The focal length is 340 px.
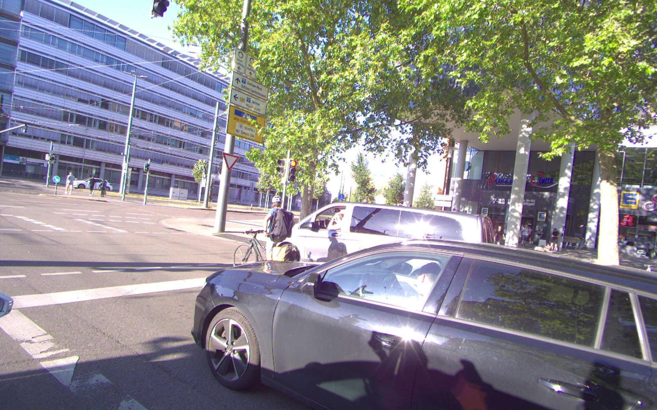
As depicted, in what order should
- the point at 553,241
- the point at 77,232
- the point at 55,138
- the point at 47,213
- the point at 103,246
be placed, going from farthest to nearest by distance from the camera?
the point at 55,138, the point at 553,241, the point at 47,213, the point at 77,232, the point at 103,246

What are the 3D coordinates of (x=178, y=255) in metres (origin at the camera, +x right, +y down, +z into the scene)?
(-3.85, 1.01, 8.56)

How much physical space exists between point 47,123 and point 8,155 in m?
6.60

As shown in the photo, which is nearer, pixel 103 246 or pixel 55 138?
pixel 103 246

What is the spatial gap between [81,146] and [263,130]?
166 feet

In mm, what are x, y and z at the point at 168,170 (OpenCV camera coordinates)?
(-30132, -7897, 62950)

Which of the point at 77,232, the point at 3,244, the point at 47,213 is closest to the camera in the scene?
the point at 3,244

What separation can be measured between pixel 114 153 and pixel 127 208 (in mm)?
41249

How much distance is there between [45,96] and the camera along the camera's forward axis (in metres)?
48.0

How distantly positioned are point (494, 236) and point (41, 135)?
202ft

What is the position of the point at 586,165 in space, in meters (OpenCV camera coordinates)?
(27.87, -5.06, 36.65)

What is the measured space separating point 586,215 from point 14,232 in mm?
40885

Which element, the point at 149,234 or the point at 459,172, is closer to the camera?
the point at 149,234

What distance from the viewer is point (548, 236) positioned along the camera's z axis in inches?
1183

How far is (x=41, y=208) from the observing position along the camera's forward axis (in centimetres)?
1531

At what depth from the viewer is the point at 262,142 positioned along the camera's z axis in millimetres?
15843

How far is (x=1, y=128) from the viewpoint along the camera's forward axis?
5073cm

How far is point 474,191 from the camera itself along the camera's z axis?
38638 millimetres

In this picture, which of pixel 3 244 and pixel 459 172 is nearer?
pixel 3 244

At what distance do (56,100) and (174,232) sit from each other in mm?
51130

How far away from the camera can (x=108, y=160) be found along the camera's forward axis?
5465 centimetres

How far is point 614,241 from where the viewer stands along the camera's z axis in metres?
11.1

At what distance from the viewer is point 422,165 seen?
2001 cm
